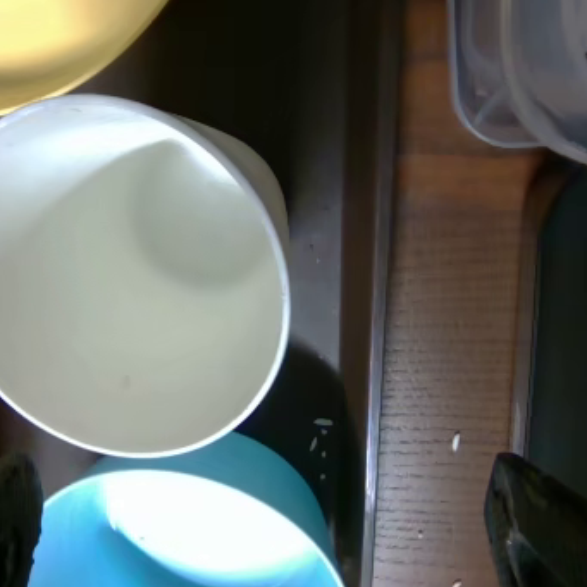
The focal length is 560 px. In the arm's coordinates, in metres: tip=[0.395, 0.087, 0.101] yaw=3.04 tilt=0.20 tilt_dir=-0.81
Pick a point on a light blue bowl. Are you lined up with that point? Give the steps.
Light blue bowl: pixel (186, 531)
Going straight down, the gripper lands at: (303, 307)
Gap right in the picture ≈ -0.047 m
Gap up in the picture ≈ -0.103 m
Picture right, in the arm's axes = (cos(yaw), sin(yaw)) = (cos(3.04), sin(3.04)) = (-0.995, 0.101)
Picture up, in the arm's axes = (-sin(yaw), cos(yaw)) = (-0.101, -0.995)
Move = gap right * picture right + gap up * picture up = -0.047 * (-0.995, 0.101) + (-0.103) * (-0.101, -0.995) = (0.057, 0.098) m
Goal = tip + move = (0.395, 0.087) + (0.057, 0.098) = (0.452, 0.185) m
Distance to move = sqrt(0.057^2 + 0.098^2) = 0.113 m
Lined up (within 0.02 m)? 0.113 >= 0.02, so no
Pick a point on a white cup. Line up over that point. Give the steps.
White cup: pixel (114, 222)
Going straight down, the gripper lands at: (303, 307)
Gap right in the picture ≈ -0.061 m
Gap up in the picture ≈ 0.031 m
Picture right, in the arm's axes = (cos(yaw), sin(yaw)) = (cos(3.04), sin(3.04)) = (-0.995, 0.101)
Picture up, in the arm's axes = (-sin(yaw), cos(yaw)) = (-0.101, -0.995)
Move = gap right * picture right + gap up * picture up = -0.061 * (-0.995, 0.101) + 0.031 * (-0.101, -0.995) = (0.058, -0.037) m
Goal = tip + move = (0.395, 0.087) + (0.058, -0.037) = (0.453, 0.050) m
Distance to move = sqrt(0.058^2 + (-0.037)^2) = 0.069 m
Lined up before moving (within 0.02 m)? 0.069 >= 0.02, so no
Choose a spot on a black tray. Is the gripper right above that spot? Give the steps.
Black tray: pixel (267, 61)
Going straight down, the gripper lands at: (303, 307)
Gap right in the picture ≈ -0.014 m
Gap up in the picture ≈ 0.080 m
Picture right, in the arm's axes = (cos(yaw), sin(yaw)) = (cos(3.04), sin(3.04)) = (-0.995, 0.101)
Picture up, in the arm's axes = (-sin(yaw), cos(yaw)) = (-0.101, -0.995)
Move = gap right * picture right + gap up * picture up = -0.014 * (-0.995, 0.101) + 0.080 * (-0.101, -0.995) = (0.006, -0.081) m
Goal = tip + move = (0.395, 0.087) + (0.006, -0.081) = (0.401, 0.006) m
Distance to move = sqrt(0.006^2 + (-0.081)^2) = 0.081 m
Lined up (within 0.02 m)? 0.081 >= 0.02, so no
